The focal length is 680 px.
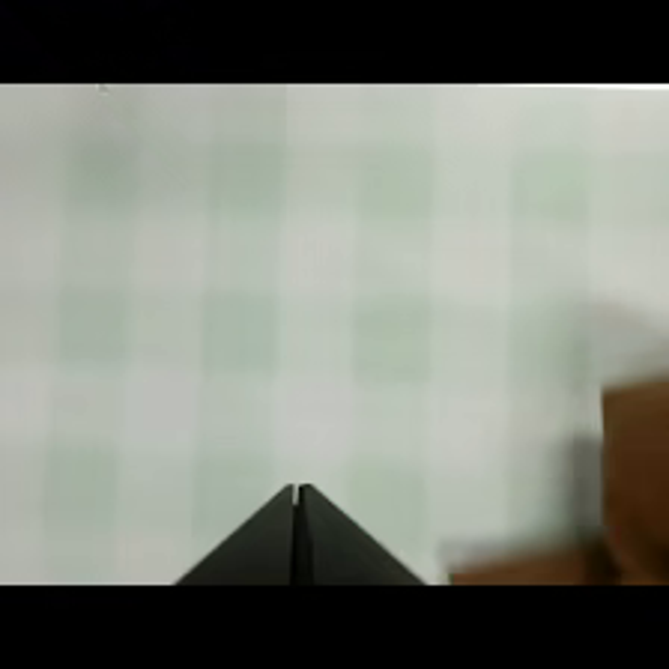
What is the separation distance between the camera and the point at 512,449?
0.348 meters

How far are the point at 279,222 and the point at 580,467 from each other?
0.655 ft

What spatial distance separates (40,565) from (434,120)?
317 mm

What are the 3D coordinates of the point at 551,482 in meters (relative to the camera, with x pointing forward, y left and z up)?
(0.345, -0.131, -0.056)

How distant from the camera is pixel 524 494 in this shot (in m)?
0.346

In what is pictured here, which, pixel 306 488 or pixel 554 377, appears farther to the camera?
pixel 554 377

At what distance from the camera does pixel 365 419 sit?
354 mm

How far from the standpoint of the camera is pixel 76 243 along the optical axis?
14.73 inches

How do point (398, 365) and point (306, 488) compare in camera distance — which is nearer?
point (306, 488)

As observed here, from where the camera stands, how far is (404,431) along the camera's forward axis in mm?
352

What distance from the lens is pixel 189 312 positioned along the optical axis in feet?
1.201

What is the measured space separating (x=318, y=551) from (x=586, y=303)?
259 mm

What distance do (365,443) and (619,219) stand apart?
0.578 ft

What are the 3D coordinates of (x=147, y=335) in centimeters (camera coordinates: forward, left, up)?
(36.7, 7.6, 1.9)

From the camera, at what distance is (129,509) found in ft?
1.182

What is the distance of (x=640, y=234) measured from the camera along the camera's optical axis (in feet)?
1.167

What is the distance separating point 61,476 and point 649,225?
0.335 m

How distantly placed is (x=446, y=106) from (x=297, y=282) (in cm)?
12.7

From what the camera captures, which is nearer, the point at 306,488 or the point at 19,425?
the point at 306,488

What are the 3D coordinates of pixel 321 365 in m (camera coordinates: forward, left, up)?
(0.358, -0.016, 0.003)

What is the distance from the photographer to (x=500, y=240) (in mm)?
361
